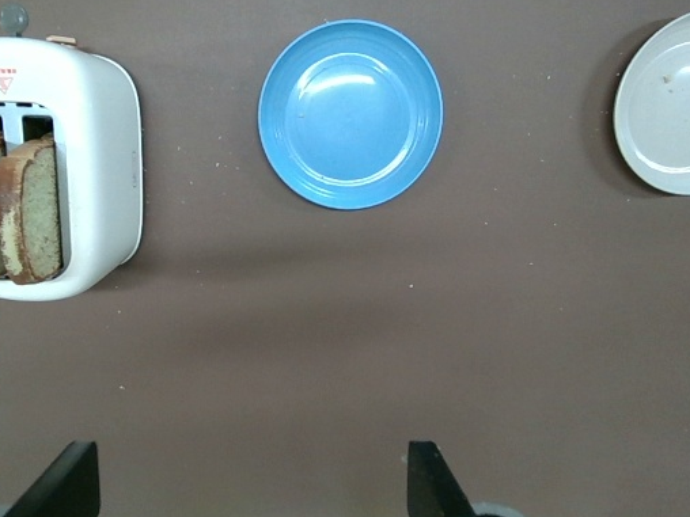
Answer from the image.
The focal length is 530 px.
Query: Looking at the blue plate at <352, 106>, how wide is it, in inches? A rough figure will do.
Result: I'd put it at 8 inches.
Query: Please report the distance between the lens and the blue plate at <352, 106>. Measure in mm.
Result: About 578 millimetres from the camera.
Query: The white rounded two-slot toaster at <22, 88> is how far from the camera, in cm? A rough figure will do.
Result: The white rounded two-slot toaster at <22, 88> sits about 42 centimetres away.
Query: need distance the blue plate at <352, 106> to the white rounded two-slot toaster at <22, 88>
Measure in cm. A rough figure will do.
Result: approx 33 centimetres
